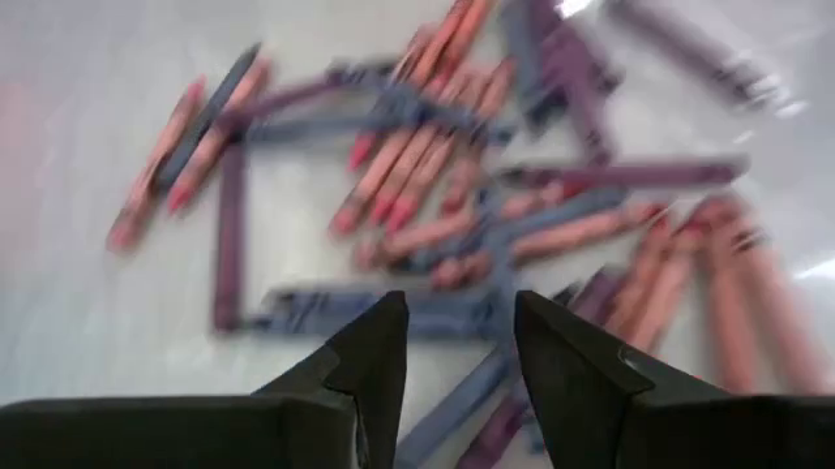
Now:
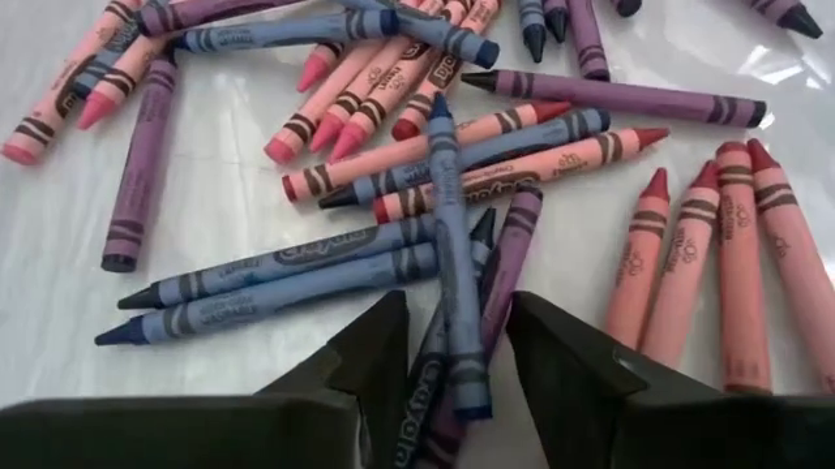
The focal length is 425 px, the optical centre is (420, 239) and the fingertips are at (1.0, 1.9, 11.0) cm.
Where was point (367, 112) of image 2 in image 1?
[412, 188]
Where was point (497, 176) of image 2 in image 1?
[533, 245]
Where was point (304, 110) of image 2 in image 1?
[360, 190]
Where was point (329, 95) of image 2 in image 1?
[378, 175]
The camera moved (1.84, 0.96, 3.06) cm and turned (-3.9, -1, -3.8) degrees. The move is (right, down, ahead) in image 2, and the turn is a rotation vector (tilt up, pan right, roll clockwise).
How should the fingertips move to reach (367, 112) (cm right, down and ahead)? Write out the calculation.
Match in image 1: (412, 188)
Lens distortion: small
With the camera's turn undone = (412, 188) rotated by (3.9, 1, 3.8) degrees = (424, 158)
Disparity in x = 424 − 367 = 57 px
Pixels from centre = 424 − 420 = 4 px
Depth = (focal length × move right − pixels from centre × move ahead) ÷ disparity = (425 × 1.84 − 4 × 3.06) ÷ 57 = (782 − 12.24) ÷ 57 = 769.76 ÷ 57 = 13.5 cm
Right of the camera = (x − centre x) × depth ÷ focal length = (367 − 420) × 13.5 ÷ 425 = -1.7 cm
Down from the camera = (y − centre y) × depth ÷ focal length = (112 − 239) × 13.5 ÷ 425 = -4.0 cm
From the fingertips = (right, down, depth) − fingertips = (-1.7, -4.0, 13.5) − (1.0, 1.9, 11.0) = (-2.7, -5.9, 2.5) cm
Between the fingers? no
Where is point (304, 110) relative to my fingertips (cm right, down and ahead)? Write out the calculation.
Match in image 1: (360, 190)
Lens distortion: small
With the camera's turn undone = (360, 190) rotated by (3.9, 1, 3.8) degrees = (371, 157)
Disparity in x = 371 − 304 = 67 px
Pixels from centre = 371 − 420 = -49 px
Depth = (focal length × move right − pixels from centre × move ahead) ÷ disparity = (425 × 1.84 − (-49) × 3.06) ÷ 67 = (782 − (-149.94)) ÷ 67 = 931.94 ÷ 67 = 13.9 cm
Right of the camera = (x − centre x) × depth ÷ focal length = (304 − 420) × 13.9 ÷ 425 = -3.8 cm
Down from the camera = (y − centre y) × depth ÷ focal length = (110 − 239) × 13.9 ÷ 425 = -4.2 cm
From the fingertips = (right, down, depth) − fingertips = (-3.8, -4.2, 13.9) − (1.0, 1.9, 11.0) = (-4.8, -6.1, 2.9) cm
Between the fingers? no
